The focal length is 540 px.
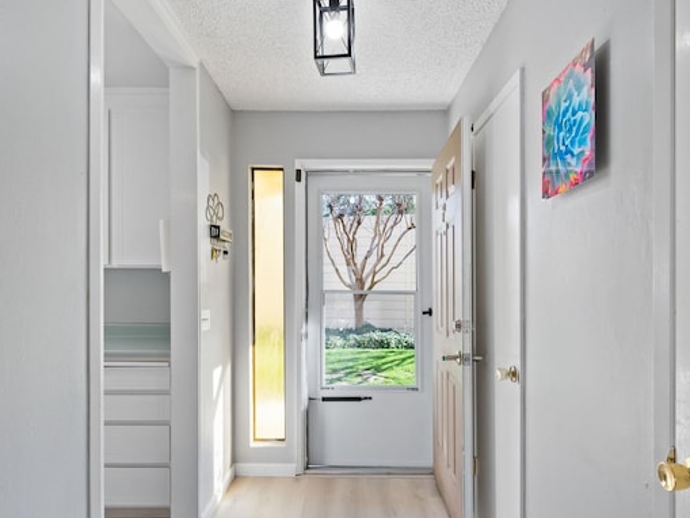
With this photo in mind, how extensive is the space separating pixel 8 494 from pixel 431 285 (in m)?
3.08

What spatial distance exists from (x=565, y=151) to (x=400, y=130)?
2.32 metres

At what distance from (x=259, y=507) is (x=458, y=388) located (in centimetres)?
143

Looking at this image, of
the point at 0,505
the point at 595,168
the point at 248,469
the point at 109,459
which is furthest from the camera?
the point at 248,469

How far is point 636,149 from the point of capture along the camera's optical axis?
4.14ft

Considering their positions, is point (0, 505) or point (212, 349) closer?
point (0, 505)

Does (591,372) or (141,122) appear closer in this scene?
(591,372)

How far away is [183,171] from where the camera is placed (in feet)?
9.52

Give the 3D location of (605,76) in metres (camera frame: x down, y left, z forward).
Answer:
(-0.48, -0.69, 1.45)

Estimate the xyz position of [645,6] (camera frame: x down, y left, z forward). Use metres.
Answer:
(-0.57, -0.68, 1.24)

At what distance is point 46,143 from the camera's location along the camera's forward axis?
136 centimetres

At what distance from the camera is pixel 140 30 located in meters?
2.44

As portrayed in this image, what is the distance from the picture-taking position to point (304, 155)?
3.85m

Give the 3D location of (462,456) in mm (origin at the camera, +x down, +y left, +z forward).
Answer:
(965, -577, 2591)

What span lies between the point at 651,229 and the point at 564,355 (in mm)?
625

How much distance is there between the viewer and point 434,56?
2.97m

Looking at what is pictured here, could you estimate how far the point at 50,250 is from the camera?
1376mm

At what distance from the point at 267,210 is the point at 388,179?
35.7 inches

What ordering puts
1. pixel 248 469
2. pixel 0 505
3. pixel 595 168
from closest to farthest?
pixel 0 505
pixel 595 168
pixel 248 469

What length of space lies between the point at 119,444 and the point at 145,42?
215cm

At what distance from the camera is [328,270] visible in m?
3.95

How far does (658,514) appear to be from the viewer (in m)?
1.00

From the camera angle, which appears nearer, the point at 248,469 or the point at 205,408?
the point at 205,408
